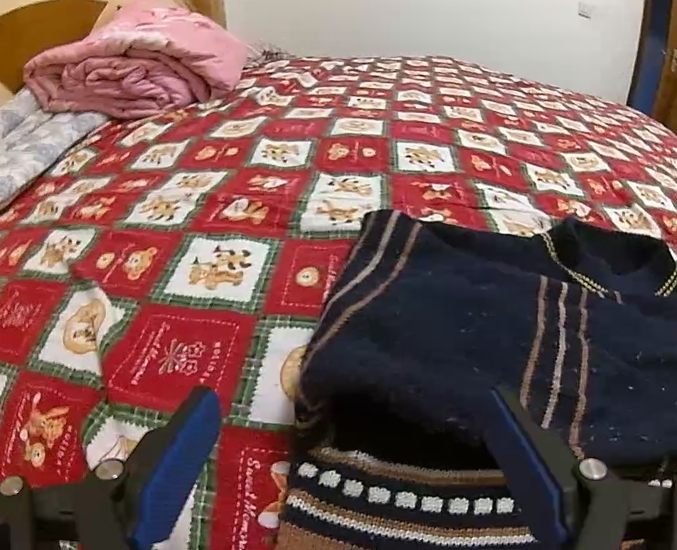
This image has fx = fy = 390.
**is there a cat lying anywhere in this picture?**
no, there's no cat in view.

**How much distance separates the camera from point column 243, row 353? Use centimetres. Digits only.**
23.9

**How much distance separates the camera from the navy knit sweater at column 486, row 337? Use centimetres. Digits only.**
21.2

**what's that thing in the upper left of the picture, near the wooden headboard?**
it's a rolled-up pink blanket.

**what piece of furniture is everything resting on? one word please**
bed

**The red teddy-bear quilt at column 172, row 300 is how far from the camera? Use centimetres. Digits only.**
27.7

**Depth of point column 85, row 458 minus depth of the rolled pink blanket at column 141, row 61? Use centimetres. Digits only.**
-47.3

